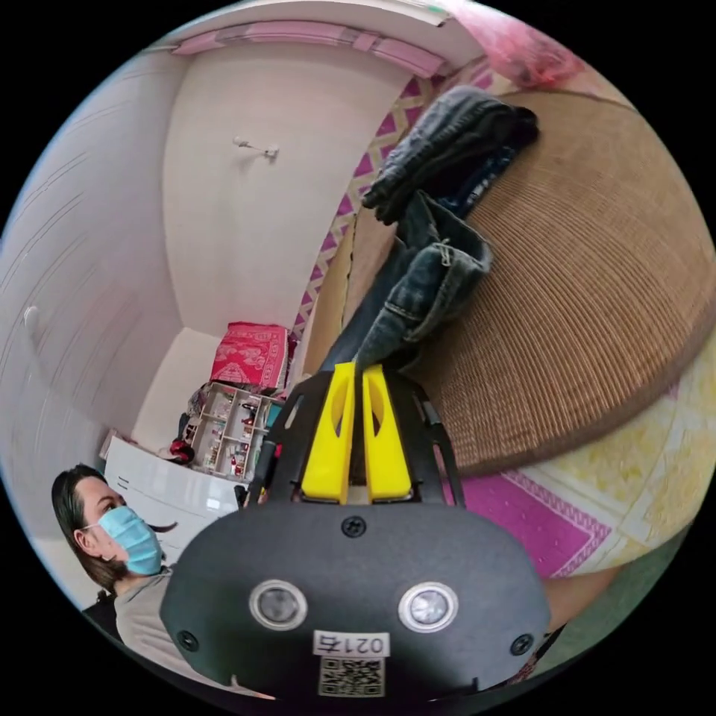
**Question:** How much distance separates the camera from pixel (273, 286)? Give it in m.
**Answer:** 2.91 meters

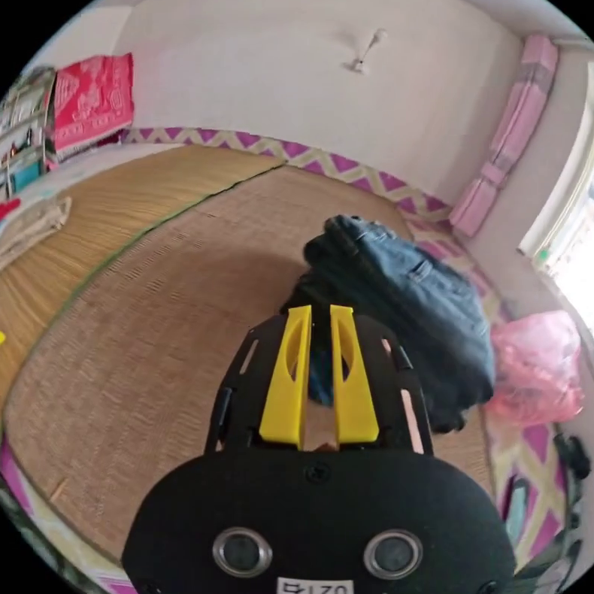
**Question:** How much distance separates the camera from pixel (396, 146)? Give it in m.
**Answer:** 1.56 meters

